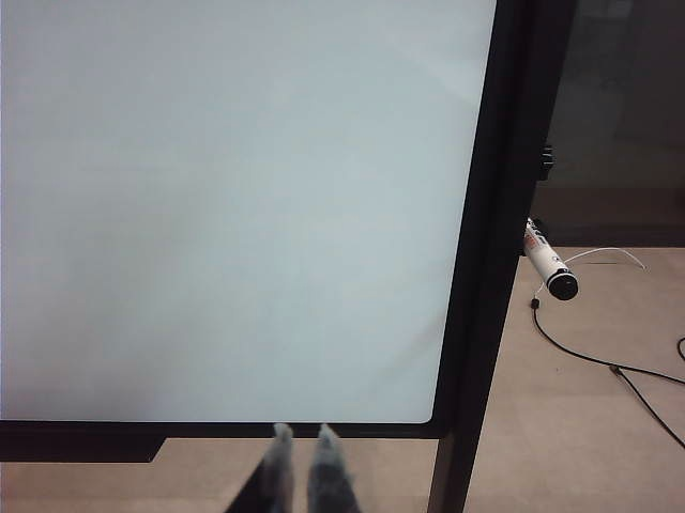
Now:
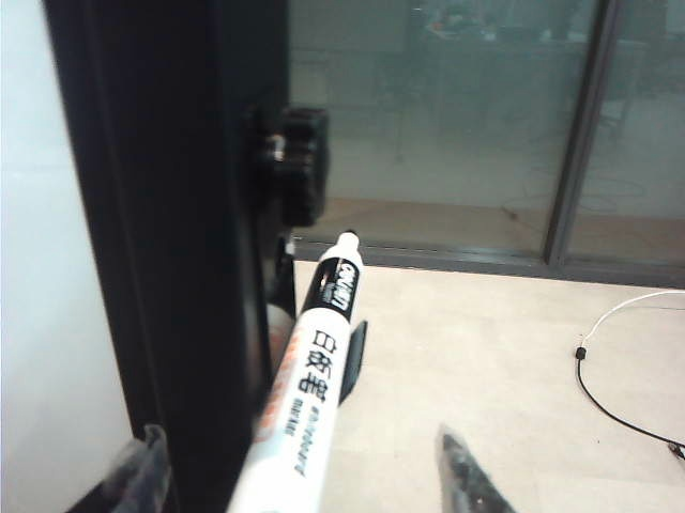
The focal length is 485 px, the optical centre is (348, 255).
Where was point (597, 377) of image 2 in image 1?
[551, 321]
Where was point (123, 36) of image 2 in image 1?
moved
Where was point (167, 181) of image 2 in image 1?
[522, 171]
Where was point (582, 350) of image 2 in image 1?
[536, 300]
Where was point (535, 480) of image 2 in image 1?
[512, 402]
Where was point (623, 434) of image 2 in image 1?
[575, 362]
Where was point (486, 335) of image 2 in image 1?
hidden
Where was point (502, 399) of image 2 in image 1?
hidden
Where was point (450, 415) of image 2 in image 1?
hidden
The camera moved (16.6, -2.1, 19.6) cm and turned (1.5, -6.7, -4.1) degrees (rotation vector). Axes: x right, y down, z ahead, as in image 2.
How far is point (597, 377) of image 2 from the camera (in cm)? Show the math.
In image 1: (551, 321)
Lens distortion: small
Corrected for the turn = (551, 321) rotated by (-1.5, 6.7, 4.1) degrees = (616, 356)
Parallax in y = 356 - 377 = -21 px
Pixels from centre = 356 - 255 = 101 px
Depth = (focal length · move down - pixels from centre · move ahead) / parallax = (485 · (-2.1) - 101 · 19.6) / (-21) = (-1018.5 - 1979.6) / (-21) = -2998.1 / (-21) = 142.8 cm
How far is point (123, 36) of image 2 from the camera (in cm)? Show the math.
In image 1: it moved, so can't triangulate
Depth ≈ 6.7 cm
